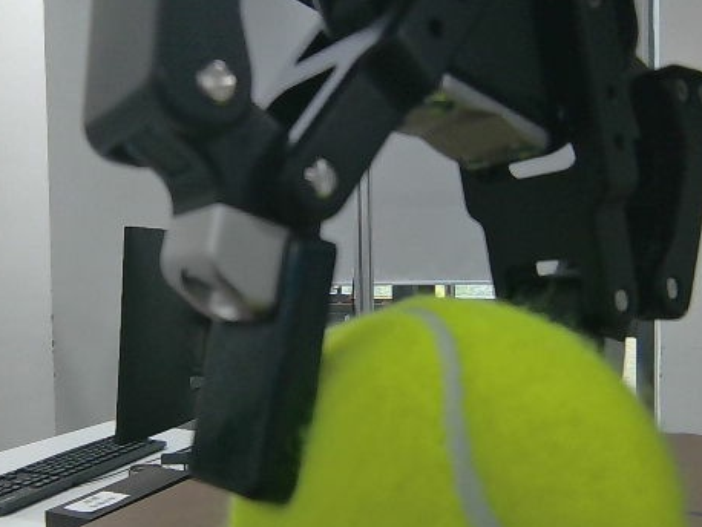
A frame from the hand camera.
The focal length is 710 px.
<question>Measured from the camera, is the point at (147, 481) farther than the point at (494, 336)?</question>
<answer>yes</answer>
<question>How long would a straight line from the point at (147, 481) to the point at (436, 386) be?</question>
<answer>1.046 meters</answer>
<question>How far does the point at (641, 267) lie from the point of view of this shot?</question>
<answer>0.158 meters</answer>
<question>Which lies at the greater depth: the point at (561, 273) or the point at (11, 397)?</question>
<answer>the point at (11, 397)</answer>
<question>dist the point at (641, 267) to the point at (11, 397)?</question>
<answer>2.471 meters</answer>
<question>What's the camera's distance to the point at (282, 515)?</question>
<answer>0.098 meters</answer>
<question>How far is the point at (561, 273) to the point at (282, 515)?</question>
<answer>0.083 meters</answer>
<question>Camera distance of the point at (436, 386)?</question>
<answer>0.098 meters</answer>
